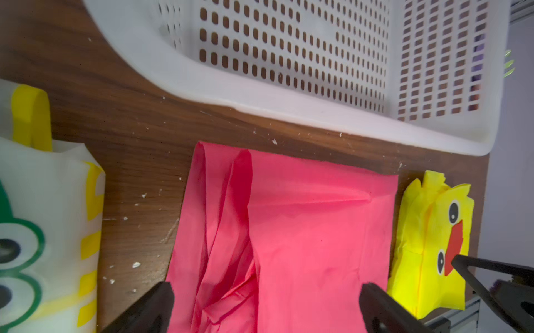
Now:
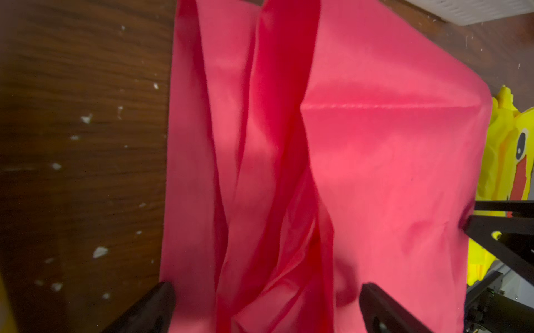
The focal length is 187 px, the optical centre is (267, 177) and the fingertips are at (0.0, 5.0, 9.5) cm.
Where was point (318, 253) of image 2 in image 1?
[256, 281]
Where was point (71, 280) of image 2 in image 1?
[119, 278]
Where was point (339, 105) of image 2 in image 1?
[269, 204]
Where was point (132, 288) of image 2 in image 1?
[148, 287]
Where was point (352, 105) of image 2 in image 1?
[278, 203]
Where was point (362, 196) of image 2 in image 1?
[288, 249]
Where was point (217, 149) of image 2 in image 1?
[208, 213]
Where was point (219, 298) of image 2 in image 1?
[197, 299]
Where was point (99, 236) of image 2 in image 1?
[137, 256]
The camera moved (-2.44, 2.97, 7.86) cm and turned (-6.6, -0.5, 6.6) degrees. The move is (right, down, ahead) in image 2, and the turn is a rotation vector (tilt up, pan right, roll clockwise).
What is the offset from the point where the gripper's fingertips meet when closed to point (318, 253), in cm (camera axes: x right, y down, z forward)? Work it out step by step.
Same point in image 1: (256, 281)
Lens distortion: small
Without the rotation = (256, 281) rotated by (6.6, 0.5, -6.6) degrees = (268, 255)
Disparity in x = 268 - 318 = -50 px
Pixels from centre = 268 - 267 = 1 px
Depth = (focal length * move right - pixels from centre * move ahead) / disparity = (187 * (-2.44) - 1 * 7.86) / (-50) = (-456.28 - 7.86) / (-50) = -464.14 / (-50) = 9.3 cm
Right of the camera ~ 2.5 cm
Down from the camera ~ 3.5 cm
From the fingertips = (right, down, depth) - fingertips = (2.5, 3.5, 9.3) - (0.0, 5.0, 9.5) = (2.5, -1.5, -0.2) cm
Is that point where the fingertips would close? maybe
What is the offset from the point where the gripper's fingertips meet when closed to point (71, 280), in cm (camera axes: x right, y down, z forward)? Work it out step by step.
Same point in image 1: (119, 278)
Lens distortion: small
Without the rotation = (119, 278) rotated by (6.6, 0.5, -6.6) degrees = (140, 266)
Disparity in x = 140 - 71 = 69 px
Pixels from centre = 140 - 267 = -127 px
Depth = (focal length * move right - pixels from centre * move ahead) / disparity = (187 * (-2.44) - (-127) * 7.86) / 69 = (-456.28 - (-998.22)) / 69 = 541.94 / 69 = 7.9 cm
Right of the camera ~ -8.3 cm
Down from the camera ~ 4.0 cm
From the fingertips = (right, down, depth) - fingertips = (-8.3, 4.0, 7.9) - (0.0, 5.0, 9.5) = (-8.3, -1.0, -1.6) cm
Is that point where the fingertips would close? no
